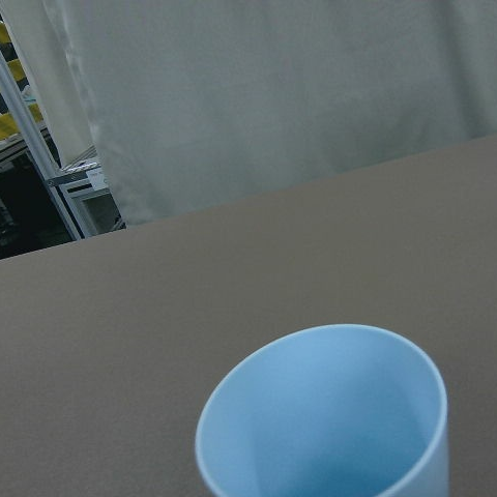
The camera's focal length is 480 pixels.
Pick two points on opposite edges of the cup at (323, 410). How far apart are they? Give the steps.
Real span ≈ 7.4 cm
Endpoints: (203, 410), (446, 410)
Span in pixels = 446 − 203 = 243 px
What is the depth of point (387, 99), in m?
1.089
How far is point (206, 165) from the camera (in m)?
1.116
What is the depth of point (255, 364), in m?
0.170
